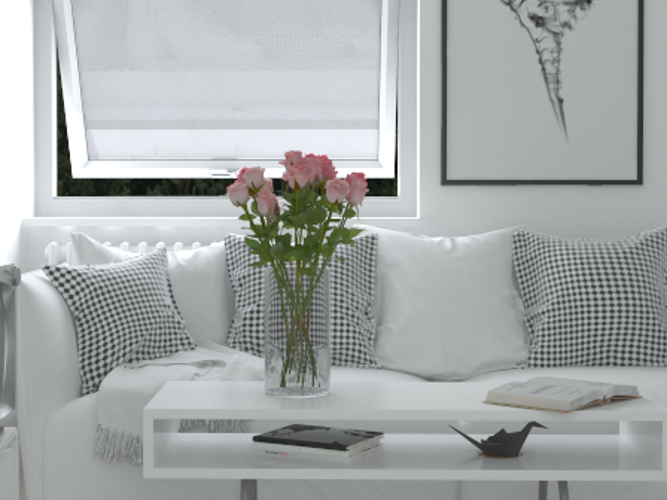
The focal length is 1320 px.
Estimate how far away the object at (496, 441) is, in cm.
320.3
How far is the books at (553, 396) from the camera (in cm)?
315.3
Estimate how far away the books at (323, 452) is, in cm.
322.7
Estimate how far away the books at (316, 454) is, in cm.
322.4
